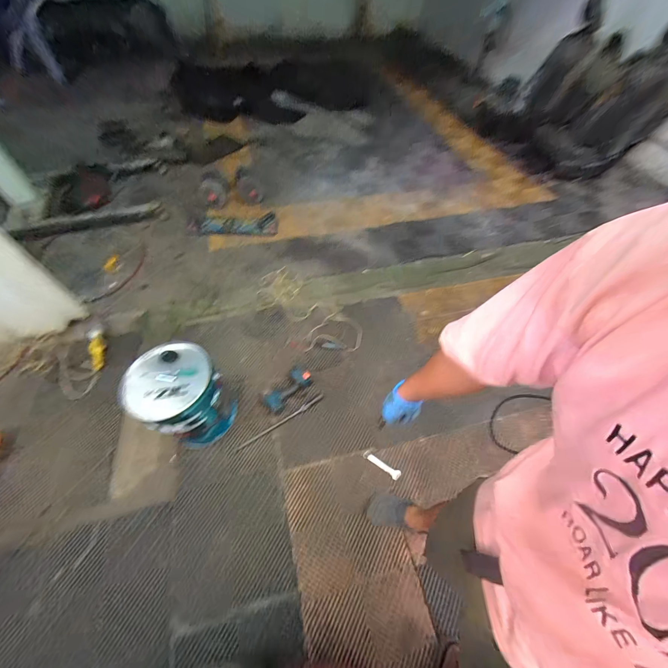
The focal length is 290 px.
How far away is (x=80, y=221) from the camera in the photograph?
2015 mm

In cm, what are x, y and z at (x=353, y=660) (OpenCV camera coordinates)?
(6.1, 102.0, 90.0)

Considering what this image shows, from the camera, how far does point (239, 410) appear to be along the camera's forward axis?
1.32m

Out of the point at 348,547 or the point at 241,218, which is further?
the point at 241,218

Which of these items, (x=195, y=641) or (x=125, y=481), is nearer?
(x=195, y=641)

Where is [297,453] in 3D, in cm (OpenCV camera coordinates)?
(-15.6, 51.1, 123.5)

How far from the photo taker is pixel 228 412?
129.0 centimetres

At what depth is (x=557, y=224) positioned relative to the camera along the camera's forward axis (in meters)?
2.10

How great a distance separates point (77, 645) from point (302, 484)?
0.82 meters

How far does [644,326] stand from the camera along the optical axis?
180 mm

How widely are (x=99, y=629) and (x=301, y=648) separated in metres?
0.66

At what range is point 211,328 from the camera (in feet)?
5.17

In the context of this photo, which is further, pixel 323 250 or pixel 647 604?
pixel 323 250

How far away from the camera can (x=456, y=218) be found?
7.005ft

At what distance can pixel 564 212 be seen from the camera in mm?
2164

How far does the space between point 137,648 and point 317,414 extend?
0.93 metres

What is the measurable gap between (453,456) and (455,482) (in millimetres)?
101

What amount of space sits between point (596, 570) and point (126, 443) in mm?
1516

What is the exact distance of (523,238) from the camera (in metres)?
2.08

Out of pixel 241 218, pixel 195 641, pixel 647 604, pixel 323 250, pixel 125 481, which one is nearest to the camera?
pixel 647 604

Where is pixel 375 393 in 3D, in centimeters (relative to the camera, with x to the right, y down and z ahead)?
(20.9, 29.7, 143.3)

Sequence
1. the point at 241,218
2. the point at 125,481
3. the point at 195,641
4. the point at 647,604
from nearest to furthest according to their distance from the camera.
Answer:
the point at 647,604, the point at 195,641, the point at 125,481, the point at 241,218

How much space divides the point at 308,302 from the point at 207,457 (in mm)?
943
